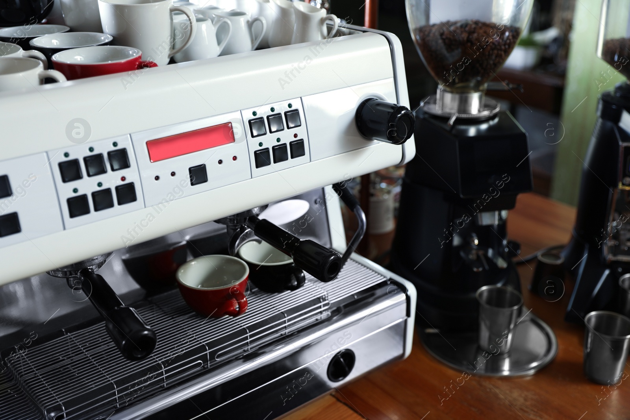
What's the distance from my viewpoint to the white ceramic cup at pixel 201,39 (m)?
1.053 m
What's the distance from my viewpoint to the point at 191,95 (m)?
0.977 m
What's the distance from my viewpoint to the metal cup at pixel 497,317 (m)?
1.297 m
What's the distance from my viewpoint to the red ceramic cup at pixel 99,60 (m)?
1.002 m
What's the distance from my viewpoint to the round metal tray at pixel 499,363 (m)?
1.308 m
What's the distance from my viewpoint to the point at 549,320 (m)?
1.414 m
